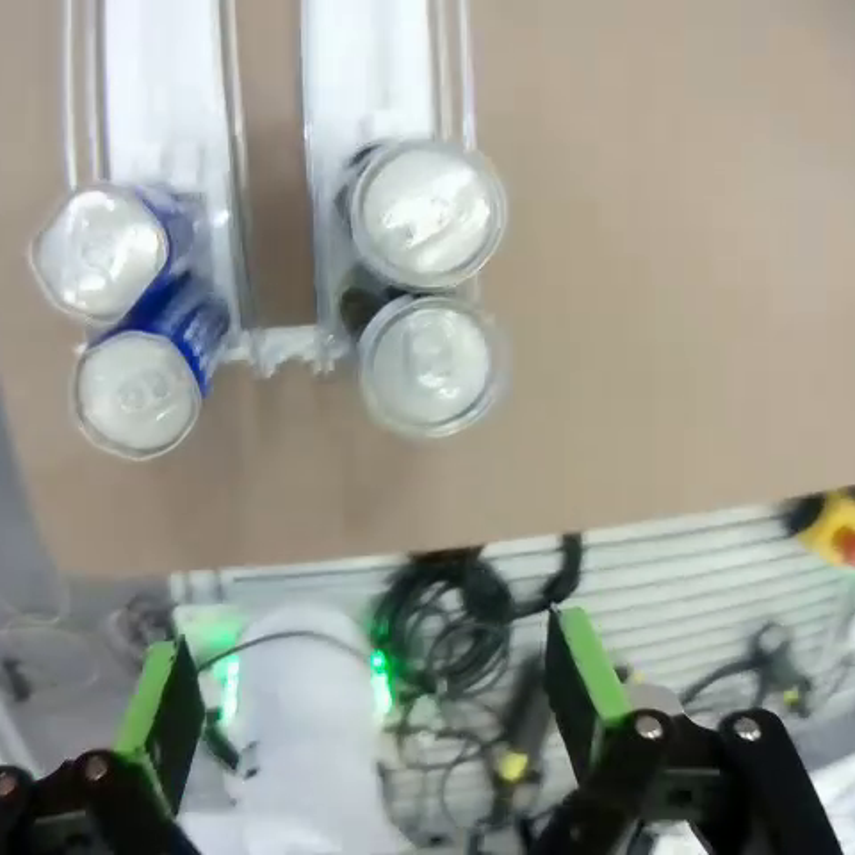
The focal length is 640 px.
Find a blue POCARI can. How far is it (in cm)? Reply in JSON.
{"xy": [141, 378], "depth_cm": 23.1}
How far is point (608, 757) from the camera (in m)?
0.092
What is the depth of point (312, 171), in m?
0.331
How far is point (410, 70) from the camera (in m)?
0.312
